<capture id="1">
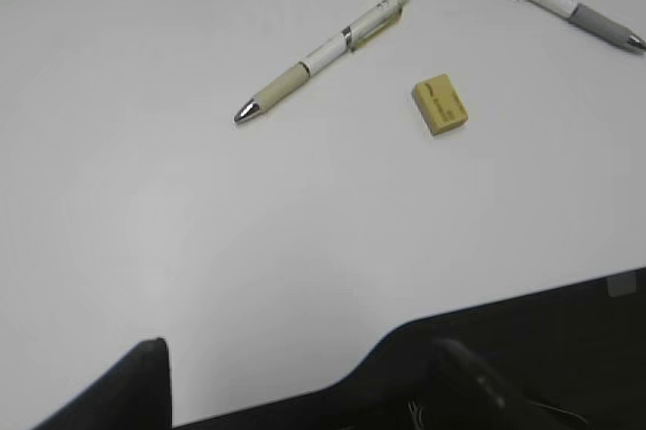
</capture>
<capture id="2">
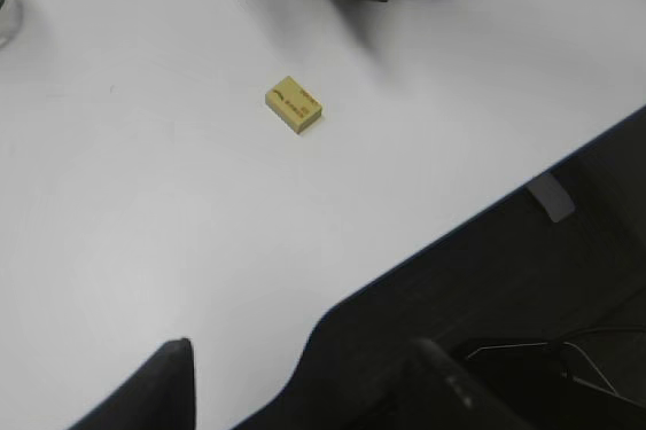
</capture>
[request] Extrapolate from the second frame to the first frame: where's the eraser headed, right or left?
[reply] Right.
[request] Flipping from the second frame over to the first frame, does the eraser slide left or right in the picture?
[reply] Right.
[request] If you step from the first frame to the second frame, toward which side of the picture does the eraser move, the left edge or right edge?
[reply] Left edge.
